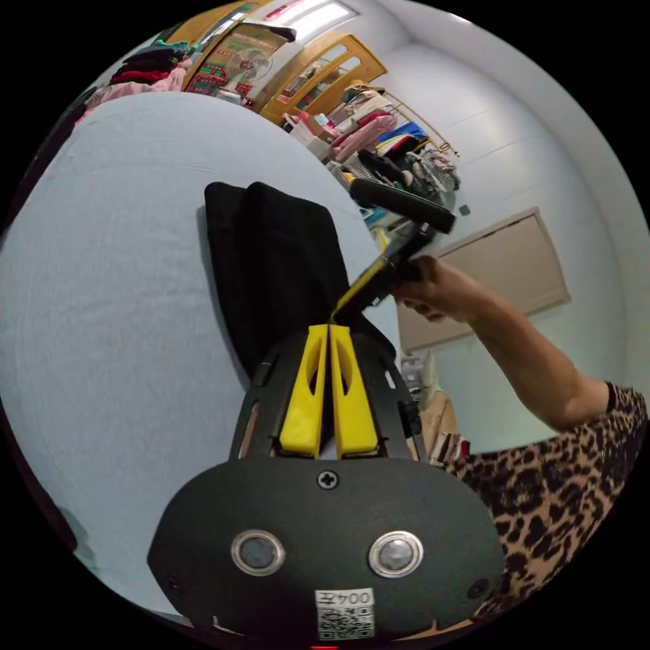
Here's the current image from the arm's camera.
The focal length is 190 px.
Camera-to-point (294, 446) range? 61 mm
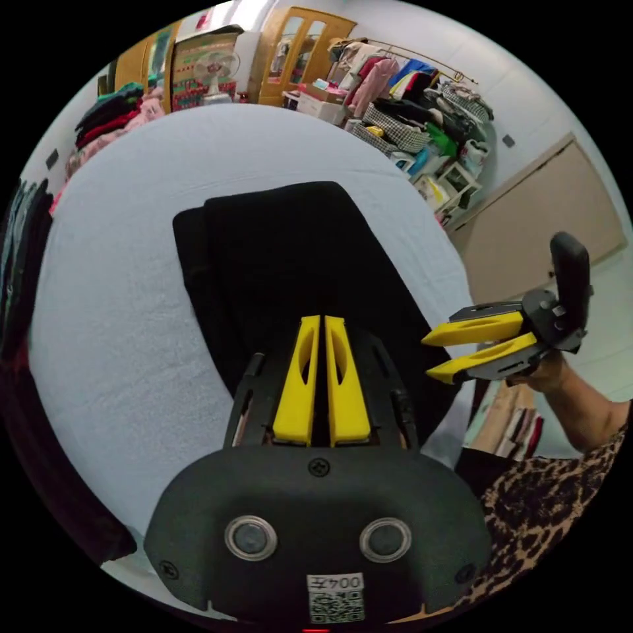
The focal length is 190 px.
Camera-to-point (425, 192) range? 1355 mm
